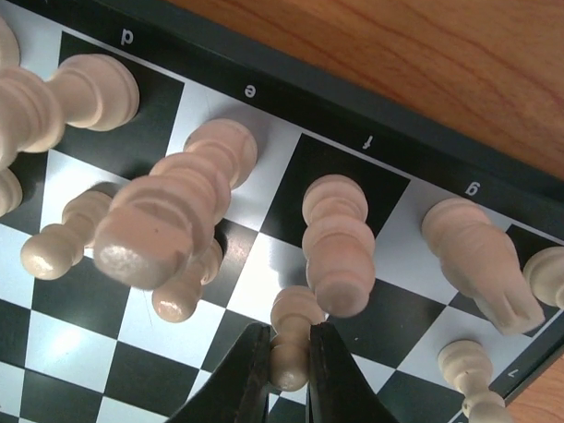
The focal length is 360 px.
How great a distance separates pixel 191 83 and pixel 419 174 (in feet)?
0.206

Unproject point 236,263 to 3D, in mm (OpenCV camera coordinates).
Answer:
(-14, 16, 112)

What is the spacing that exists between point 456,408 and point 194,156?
0.133 meters

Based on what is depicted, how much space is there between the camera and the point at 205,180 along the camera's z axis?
0.064 metres

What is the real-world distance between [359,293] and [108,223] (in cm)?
4.1

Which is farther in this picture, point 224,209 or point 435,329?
point 435,329

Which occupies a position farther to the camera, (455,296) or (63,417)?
(63,417)

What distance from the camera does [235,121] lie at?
3.67 inches

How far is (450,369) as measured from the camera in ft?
0.373

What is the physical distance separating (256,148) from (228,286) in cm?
4.7

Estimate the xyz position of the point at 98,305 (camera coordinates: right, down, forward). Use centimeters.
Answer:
(-6.3, 3.2, 12.4)

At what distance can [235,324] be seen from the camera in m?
0.122

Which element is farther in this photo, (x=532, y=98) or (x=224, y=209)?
(x=532, y=98)

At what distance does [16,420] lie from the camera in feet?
0.513

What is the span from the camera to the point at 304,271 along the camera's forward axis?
0.111 m

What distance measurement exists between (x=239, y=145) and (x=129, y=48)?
0.037m

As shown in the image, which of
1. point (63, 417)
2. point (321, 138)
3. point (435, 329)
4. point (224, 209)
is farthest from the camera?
point (63, 417)

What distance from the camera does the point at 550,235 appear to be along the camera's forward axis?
99mm

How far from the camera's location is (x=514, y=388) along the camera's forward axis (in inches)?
4.90

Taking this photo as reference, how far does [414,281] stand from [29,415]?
0.168 metres

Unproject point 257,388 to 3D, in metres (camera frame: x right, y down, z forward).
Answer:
(-0.005, 0.033, 0.067)

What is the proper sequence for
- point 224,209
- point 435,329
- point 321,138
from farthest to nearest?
point 435,329
point 321,138
point 224,209

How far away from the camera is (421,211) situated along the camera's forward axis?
0.325 feet
